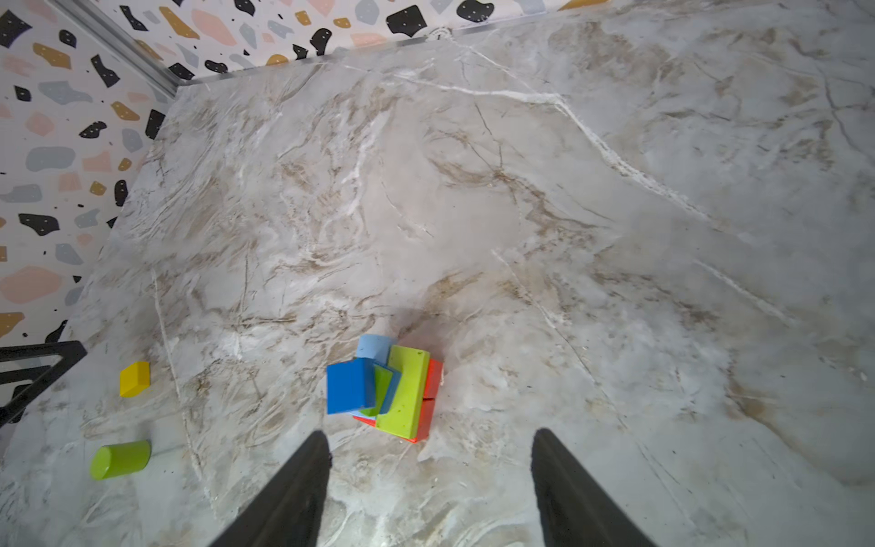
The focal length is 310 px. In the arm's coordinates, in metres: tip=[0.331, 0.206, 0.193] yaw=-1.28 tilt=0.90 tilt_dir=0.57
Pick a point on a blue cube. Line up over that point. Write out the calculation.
Blue cube: pixel (350, 384)
Where the gripper would land: (502, 419)
Gap right in the picture: about -0.085 m
Gap up in the picture: about 0.023 m
Picture right, in the arm's axes = (cos(yaw), sin(yaw)) = (cos(-1.28), sin(-1.28)) = (0.287, -0.958)
Picture up, in the arm's axes = (-sin(yaw), cos(yaw)) = (0.958, 0.287)
Move = gap right * picture right + gap up * picture up = -0.085 * (0.287, -0.958) + 0.023 * (0.958, 0.287) = (-0.002, 0.088) m
Target = tip + move = (0.331, 0.206) + (-0.002, 0.088) = (0.329, 0.294) m
Length of the move = sqrt((-0.002)^2 + 0.088^2) = 0.088 m
Lined up to begin with (within 0.02 m)? 0.088 >= 0.02, so no
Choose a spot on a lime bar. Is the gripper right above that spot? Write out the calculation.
Lime bar: pixel (407, 393)
Where the gripper would land: (502, 419)
Gap right in the picture: about -0.064 m
Gap up in the picture: about 0.018 m
Picture right, in the arm's axes = (cos(yaw), sin(yaw)) = (cos(-1.28), sin(-1.28)) = (0.287, -0.958)
Picture up, in the arm's axes = (-sin(yaw), cos(yaw)) = (0.958, 0.287)
Move = gap right * picture right + gap up * picture up = -0.064 * (0.287, -0.958) + 0.018 * (0.958, 0.287) = (-0.001, 0.066) m
Target = tip + move = (0.331, 0.206) + (-0.001, 0.066) = (0.330, 0.272) m
Length of the move = sqrt((-0.001)^2 + 0.066^2) = 0.066 m
Lined up (within 0.02 m)? 0.066 >= 0.02, so no
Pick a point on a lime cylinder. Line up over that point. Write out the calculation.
Lime cylinder: pixel (121, 458)
Where the gripper would land: (502, 419)
Gap right in the picture: about -0.398 m
Gap up in the picture: about -0.036 m
Picture right, in the arm's axes = (cos(yaw), sin(yaw)) = (cos(-1.28), sin(-1.28)) = (0.287, -0.958)
Picture up, in the arm's axes = (-sin(yaw), cos(yaw)) = (0.958, 0.287)
Move = gap right * picture right + gap up * picture up = -0.398 * (0.287, -0.958) + (-0.036) * (0.958, 0.287) = (-0.149, 0.371) m
Target = tip + move = (0.331, 0.206) + (-0.149, 0.371) = (0.182, 0.577) m
Length of the move = sqrt((-0.149)^2 + 0.371^2) = 0.400 m
Lined up to begin with (within 0.02 m)? 0.400 >= 0.02, so no
